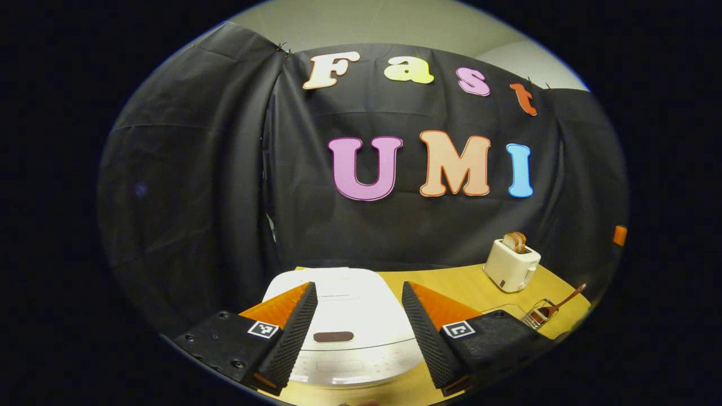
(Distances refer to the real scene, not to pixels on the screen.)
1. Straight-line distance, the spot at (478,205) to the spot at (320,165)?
I'd say 67.5 cm.
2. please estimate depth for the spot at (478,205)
Maybe 62.7 cm.
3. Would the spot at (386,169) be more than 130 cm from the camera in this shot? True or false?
false
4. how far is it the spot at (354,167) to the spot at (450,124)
The distance is about 44.4 cm.
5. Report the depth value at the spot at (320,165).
I'd estimate 70.3 cm.
